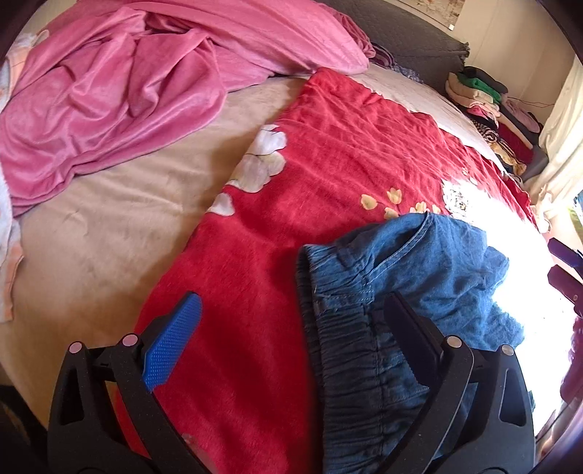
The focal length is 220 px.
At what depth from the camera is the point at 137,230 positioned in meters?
0.16

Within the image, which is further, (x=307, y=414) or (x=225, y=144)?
(x=225, y=144)

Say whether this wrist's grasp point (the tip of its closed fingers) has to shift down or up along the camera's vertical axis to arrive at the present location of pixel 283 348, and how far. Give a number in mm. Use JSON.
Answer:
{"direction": "down", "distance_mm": 34}

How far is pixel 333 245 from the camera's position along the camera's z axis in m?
0.16

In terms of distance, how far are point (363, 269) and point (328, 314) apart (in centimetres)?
3.9

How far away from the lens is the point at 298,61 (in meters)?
0.40

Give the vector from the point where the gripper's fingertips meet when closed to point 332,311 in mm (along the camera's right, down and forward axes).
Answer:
(26, 14, 3)

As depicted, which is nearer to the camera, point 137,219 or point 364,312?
point 364,312

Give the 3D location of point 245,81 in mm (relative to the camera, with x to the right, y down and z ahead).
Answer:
(-89, -298, 363)

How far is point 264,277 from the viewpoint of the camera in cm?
14.8

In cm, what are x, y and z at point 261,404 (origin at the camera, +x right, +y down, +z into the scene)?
(-1.7, 9.5, 9.8)

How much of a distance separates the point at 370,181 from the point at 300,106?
0.18 meters

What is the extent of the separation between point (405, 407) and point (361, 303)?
3.06 inches

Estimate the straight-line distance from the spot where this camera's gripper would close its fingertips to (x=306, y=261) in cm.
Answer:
3.1

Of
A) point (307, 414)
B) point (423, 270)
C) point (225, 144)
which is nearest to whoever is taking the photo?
point (307, 414)

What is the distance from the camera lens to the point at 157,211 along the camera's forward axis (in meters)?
0.17

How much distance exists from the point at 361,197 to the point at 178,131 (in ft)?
0.73

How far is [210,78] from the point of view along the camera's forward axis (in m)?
0.24

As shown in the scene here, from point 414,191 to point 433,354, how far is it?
20.8cm

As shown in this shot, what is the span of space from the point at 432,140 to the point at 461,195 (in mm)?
212

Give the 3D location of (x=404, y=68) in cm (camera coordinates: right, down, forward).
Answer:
(88.7, -128.8, 124.1)

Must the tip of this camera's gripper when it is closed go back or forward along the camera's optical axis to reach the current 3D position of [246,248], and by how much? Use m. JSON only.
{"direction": "forward", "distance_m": 0.027}

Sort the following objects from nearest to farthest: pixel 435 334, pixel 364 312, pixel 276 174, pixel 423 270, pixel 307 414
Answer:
pixel 435 334
pixel 307 414
pixel 364 312
pixel 423 270
pixel 276 174

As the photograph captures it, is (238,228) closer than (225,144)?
Yes

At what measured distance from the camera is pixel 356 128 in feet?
1.02

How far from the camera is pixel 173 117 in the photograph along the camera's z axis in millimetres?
221

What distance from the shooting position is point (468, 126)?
2.739 ft
